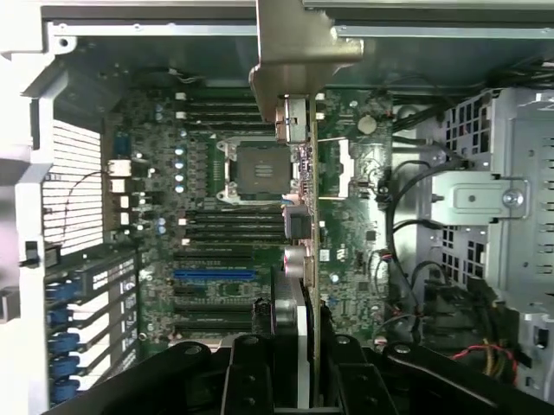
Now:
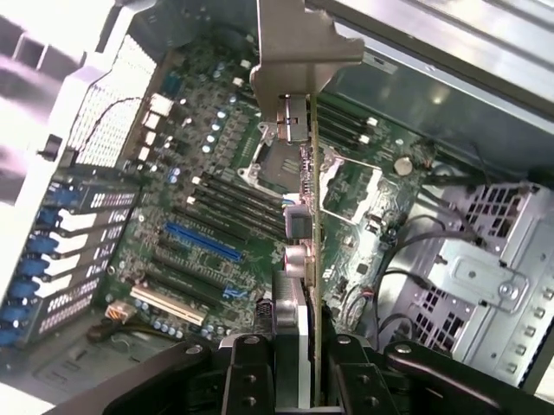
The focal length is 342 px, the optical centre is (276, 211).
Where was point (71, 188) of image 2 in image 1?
[68, 281]
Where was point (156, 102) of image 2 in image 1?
[115, 167]
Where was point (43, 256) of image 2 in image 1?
[70, 353]
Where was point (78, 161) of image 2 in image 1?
[64, 253]
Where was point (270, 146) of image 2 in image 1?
[236, 160]
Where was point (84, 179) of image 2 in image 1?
[77, 268]
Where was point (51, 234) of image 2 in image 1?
[69, 330]
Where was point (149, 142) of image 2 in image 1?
[125, 205]
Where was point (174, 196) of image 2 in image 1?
[170, 244]
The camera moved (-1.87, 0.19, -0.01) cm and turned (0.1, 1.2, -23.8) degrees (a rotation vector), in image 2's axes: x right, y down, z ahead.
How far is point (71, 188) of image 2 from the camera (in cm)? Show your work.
Same point in image 1: (68, 281)
Lens distortion: small
Without the rotation = (68, 281) rotated by (-0.1, -1.2, 23.8) degrees = (47, 190)
Shift in x = 47 − 71 = -24 px
Pixels from centre = 47 − 276 = -229 px
Depth = (focal length × move right − pixels from centre × move ahead) ÷ shift = (342 × (-1.87) − (-229) × (-0.01)) ÷ (-24) = (-639.54 − 2.29) ÷ (-24) = -641.83 ÷ (-24) = 26.7 cm
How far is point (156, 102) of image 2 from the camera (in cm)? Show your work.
Same point in image 1: (115, 167)
Lens distortion: small
Without the rotation = (115, 167) rotated by (-0.1, -1.2, 23.8) degrees = (138, 104)
Shift in x = 138 − 156 = -18 px
Pixels from centre = 138 − 276 = -138 px
Depth = (focal length × move right − pixels from centre × move ahead) ÷ shift = (342 × (-1.87) − (-138) × (-0.01)) ÷ (-18) = (-639.54 − 1.38) ÷ (-18) = -640.92 ÷ (-18) = 35.6 cm
